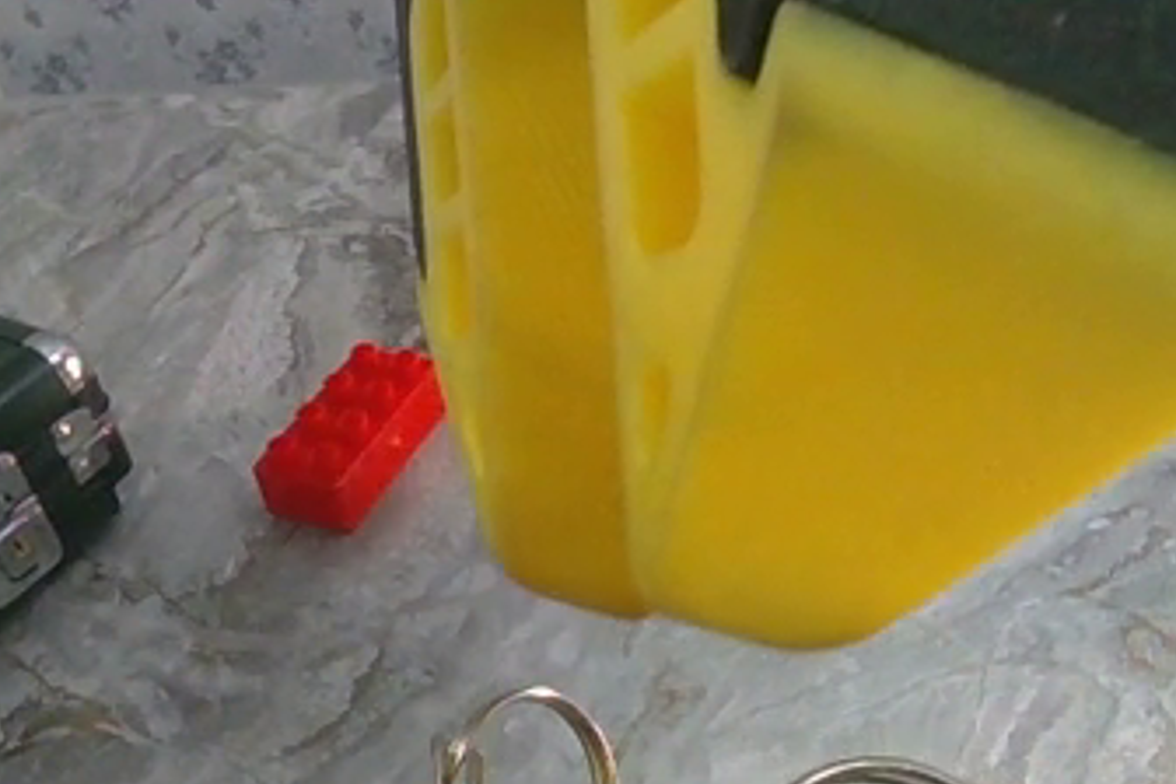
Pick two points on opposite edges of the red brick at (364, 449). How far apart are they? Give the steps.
Actual size ≈ 3.6 cm
Edges: (310, 400), (396, 477)
Size in the image = √((396 − 310)² + (477 − 400)²) = 115 px
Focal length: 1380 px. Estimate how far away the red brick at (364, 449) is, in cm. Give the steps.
Distance from the camera = focal length × actual size / size in the image = 1380 × 3.6 / 115 = 43.2 cm
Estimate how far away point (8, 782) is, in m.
0.362
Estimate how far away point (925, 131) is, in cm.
6.3
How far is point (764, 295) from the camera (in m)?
0.069
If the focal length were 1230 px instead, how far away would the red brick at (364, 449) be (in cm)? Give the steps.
Distance from the camera = focal length × actual size / size in the image = 1230 × 3.6 / 115 = 38.5 cm
